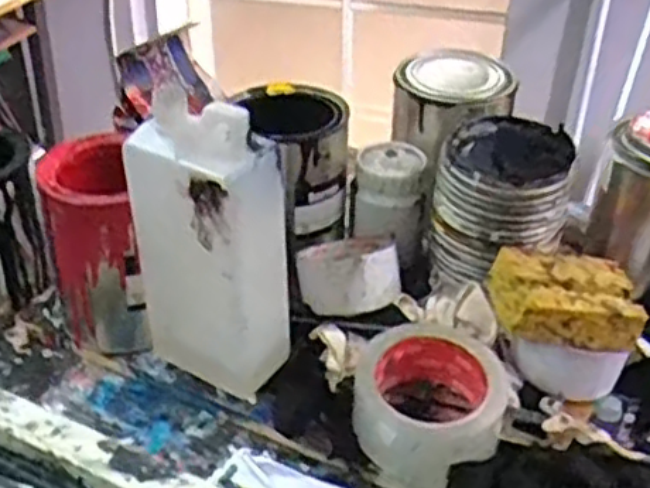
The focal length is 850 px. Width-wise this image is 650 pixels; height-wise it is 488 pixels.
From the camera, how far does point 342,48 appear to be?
2.392m

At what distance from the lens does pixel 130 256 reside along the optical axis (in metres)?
0.618

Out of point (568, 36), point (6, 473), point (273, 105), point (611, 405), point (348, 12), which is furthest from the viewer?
point (348, 12)

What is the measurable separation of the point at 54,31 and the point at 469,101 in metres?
1.615

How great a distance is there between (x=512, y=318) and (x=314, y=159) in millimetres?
206

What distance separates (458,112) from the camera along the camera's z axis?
731mm

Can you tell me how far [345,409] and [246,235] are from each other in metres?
0.153

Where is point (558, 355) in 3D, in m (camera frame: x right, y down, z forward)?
(0.173, 0.082, 0.641)

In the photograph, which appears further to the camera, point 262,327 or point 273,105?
point 273,105

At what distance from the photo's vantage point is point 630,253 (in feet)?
2.399

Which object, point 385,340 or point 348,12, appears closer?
point 385,340

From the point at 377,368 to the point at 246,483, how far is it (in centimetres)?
12.2

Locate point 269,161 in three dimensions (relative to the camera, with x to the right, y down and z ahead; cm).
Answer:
(-3.6, -5.3, 54.8)

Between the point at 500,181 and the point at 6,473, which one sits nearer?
the point at 6,473

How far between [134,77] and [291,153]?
16.1 cm

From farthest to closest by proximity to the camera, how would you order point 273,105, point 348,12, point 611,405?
1. point 348,12
2. point 273,105
3. point 611,405

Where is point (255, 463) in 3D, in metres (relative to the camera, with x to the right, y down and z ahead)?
(-0.050, 0.154, 0.600)

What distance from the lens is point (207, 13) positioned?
2.399 m

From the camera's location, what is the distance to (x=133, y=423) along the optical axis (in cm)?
63.4

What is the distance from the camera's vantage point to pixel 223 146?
1.743 feet

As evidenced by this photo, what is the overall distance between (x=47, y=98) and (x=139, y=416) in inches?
68.98

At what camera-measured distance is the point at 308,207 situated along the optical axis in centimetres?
71.7

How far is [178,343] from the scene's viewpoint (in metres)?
0.645
